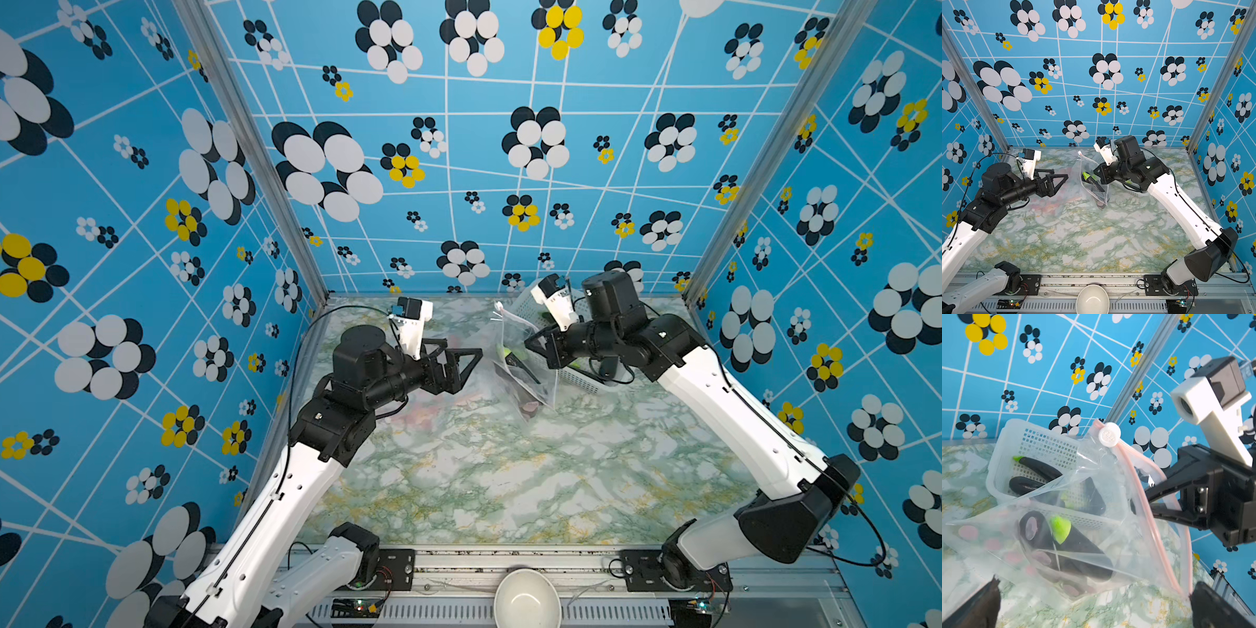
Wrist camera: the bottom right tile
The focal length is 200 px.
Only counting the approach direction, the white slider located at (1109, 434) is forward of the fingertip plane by 8.8 centimetres.
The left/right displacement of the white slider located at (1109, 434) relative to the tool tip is 1.3 centimetres right.
